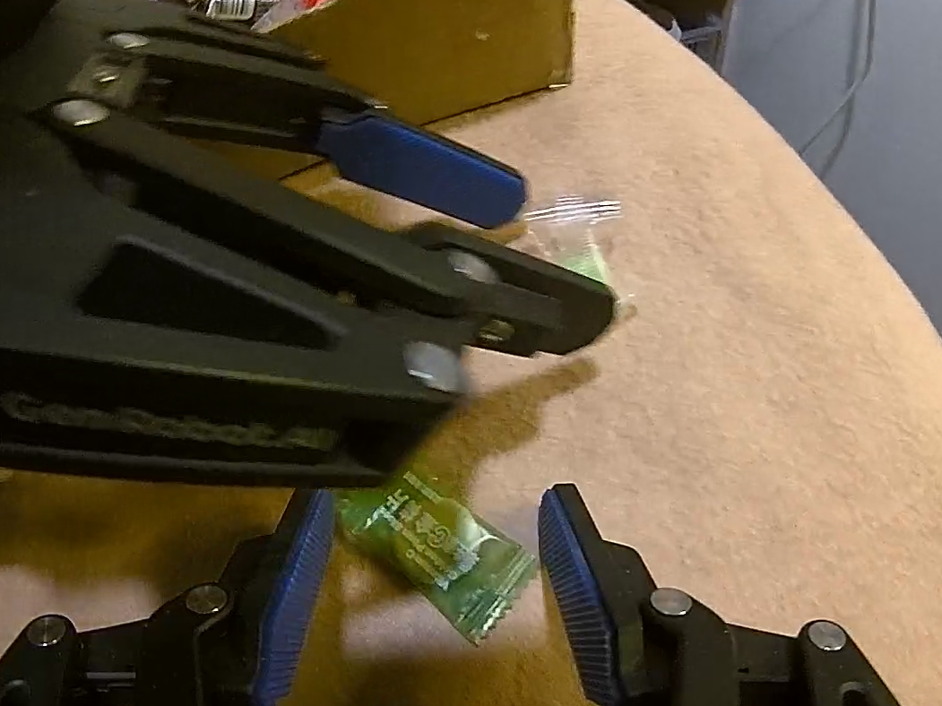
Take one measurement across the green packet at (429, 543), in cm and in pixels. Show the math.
Physical size ≈ 2.1 cm
Opposite edges: (404, 574), (462, 504)
Apparent size = √((462 - 404)² + (574 - 504)²) = 91 px
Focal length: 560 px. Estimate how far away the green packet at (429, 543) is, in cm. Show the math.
Distance from the camera = focal length × physical size / apparent size = 560 × 2.1 / 91 = 12.9 cm
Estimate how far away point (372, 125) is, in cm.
11.3
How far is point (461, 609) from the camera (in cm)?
11.8
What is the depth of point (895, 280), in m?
0.122
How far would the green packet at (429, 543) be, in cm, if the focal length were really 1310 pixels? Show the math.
Distance from the camera = focal length × physical size / apparent size = 1310 × 2.1 / 91 = 30.2 cm
